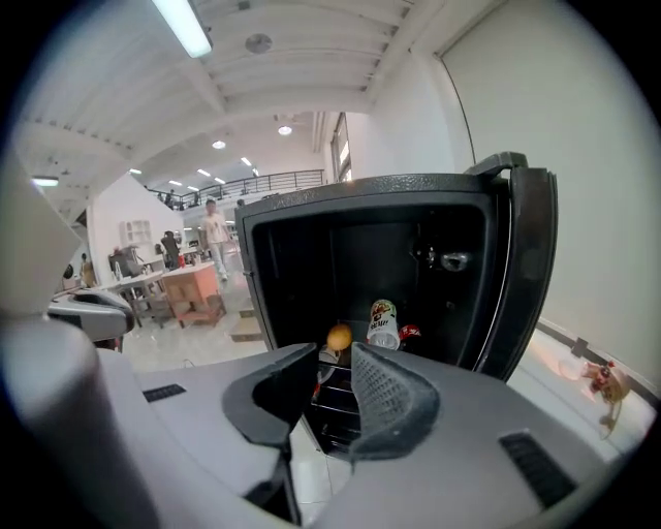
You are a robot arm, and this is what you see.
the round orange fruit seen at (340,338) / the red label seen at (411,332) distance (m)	0.194
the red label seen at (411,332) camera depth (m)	0.372
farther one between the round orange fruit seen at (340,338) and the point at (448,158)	point at (448,158)
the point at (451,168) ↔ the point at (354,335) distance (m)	1.319
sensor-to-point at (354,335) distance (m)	0.541
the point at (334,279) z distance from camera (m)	0.571
